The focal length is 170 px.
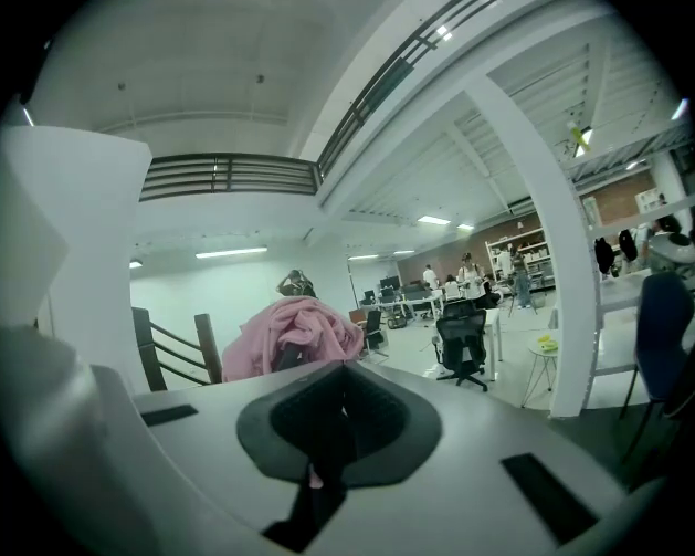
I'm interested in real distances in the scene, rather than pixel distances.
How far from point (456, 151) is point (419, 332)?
4.052 metres

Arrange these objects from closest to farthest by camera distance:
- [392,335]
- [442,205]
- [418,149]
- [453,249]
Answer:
[418,149] < [442,205] < [392,335] < [453,249]

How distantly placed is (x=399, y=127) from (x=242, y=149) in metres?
5.045

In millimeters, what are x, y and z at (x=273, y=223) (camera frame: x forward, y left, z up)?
(2329, 1108, 814)

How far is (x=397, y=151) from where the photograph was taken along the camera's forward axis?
1.378 metres

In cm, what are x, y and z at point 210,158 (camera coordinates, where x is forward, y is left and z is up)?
(187.7, 217.4, 190.5)

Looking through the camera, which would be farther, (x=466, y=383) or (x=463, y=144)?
(x=466, y=383)

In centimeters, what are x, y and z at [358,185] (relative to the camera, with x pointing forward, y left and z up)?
(184.3, -13.2, 110.5)

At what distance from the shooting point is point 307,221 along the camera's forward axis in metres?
2.522

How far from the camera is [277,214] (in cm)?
224.5

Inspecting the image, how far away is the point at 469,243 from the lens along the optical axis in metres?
5.410

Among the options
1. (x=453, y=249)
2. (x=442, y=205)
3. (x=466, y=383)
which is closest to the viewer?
(x=466, y=383)

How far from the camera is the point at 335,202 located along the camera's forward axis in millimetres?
2282

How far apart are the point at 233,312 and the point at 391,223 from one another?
11.993 feet

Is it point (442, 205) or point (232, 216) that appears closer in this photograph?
point (232, 216)

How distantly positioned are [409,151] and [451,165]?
3.862 ft

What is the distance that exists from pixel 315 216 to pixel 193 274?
245.0 cm

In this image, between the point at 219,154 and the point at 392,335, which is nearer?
the point at 219,154

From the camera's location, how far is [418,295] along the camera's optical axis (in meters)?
4.865

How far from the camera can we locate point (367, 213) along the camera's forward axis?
319.5cm

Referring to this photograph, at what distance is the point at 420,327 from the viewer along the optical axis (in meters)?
4.561

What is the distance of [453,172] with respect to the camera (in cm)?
218.6

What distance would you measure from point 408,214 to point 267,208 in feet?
10.054
